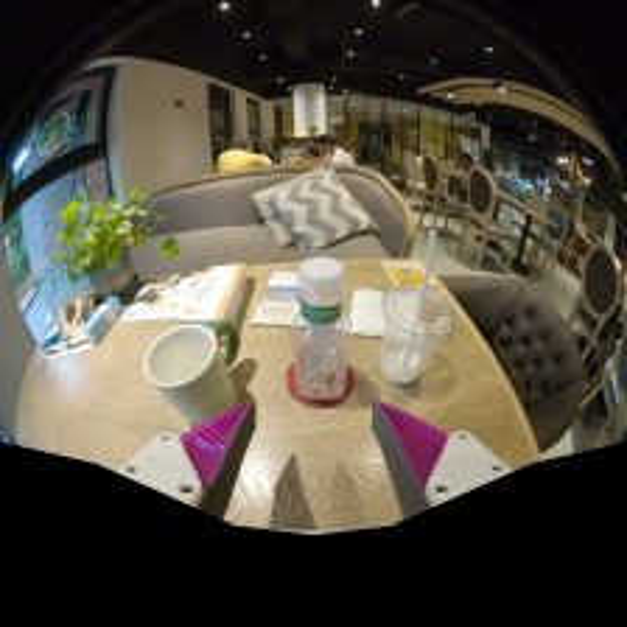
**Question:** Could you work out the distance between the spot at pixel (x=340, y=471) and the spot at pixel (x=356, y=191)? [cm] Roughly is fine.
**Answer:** 127cm

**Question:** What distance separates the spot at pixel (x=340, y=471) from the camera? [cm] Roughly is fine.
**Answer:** 21cm

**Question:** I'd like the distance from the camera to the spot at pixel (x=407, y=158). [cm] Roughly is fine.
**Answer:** 295cm

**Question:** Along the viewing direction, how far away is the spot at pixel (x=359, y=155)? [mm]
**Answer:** 4919mm

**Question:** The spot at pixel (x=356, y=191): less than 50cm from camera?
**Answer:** no

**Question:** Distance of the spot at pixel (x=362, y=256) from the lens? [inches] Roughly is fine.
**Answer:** 40in

